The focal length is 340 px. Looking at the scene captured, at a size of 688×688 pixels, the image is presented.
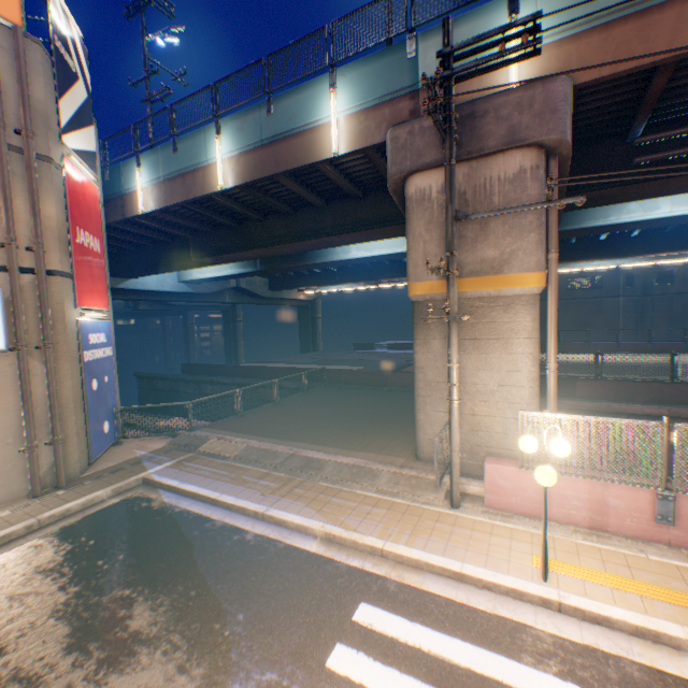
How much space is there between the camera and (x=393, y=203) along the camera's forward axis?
1361cm

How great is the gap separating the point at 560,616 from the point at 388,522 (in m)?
3.05

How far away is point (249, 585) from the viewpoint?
5.78 meters

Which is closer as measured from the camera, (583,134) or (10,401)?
(10,401)

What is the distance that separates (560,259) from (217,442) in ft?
85.0

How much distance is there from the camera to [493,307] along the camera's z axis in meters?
8.41

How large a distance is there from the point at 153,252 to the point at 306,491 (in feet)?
61.7

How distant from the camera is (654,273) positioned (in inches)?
1596

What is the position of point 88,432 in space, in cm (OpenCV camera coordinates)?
(-770, 267, 1038)

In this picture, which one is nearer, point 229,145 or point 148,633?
point 148,633

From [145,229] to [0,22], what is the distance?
35.4 feet

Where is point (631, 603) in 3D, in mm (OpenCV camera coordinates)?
(4085, 3688, 4887)

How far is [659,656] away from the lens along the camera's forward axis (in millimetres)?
4328

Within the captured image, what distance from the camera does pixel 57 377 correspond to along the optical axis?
907cm

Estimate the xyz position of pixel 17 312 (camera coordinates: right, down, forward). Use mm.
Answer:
(-7921, -770, 8352)

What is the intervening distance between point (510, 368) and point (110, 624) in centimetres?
892

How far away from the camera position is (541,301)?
144ft

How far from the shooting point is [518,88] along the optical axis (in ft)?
25.2

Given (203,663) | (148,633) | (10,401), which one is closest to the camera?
(203,663)

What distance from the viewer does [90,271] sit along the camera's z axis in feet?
36.5

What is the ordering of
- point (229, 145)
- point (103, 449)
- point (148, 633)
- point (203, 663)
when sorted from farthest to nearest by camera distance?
1. point (229, 145)
2. point (103, 449)
3. point (148, 633)
4. point (203, 663)

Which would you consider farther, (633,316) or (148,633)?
(633,316)

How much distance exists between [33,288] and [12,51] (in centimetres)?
585
